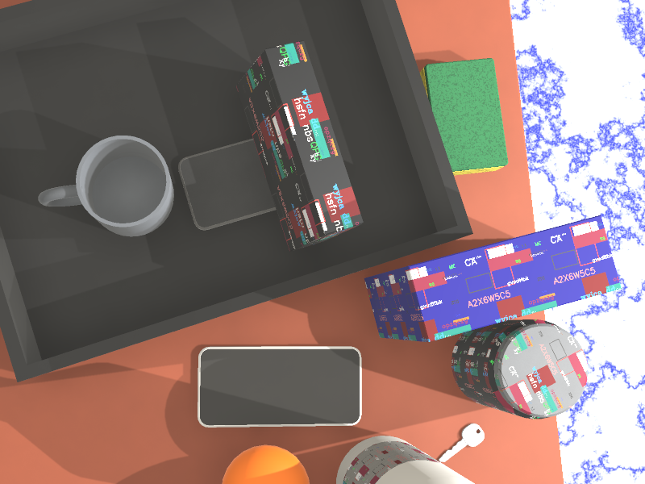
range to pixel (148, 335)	780 mm
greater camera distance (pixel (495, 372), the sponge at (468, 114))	the sponge at (468, 114)
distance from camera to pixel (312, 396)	858 mm
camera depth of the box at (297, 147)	775 mm
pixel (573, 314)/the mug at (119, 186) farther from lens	pixel (573, 314)
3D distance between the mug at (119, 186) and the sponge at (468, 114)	325 mm
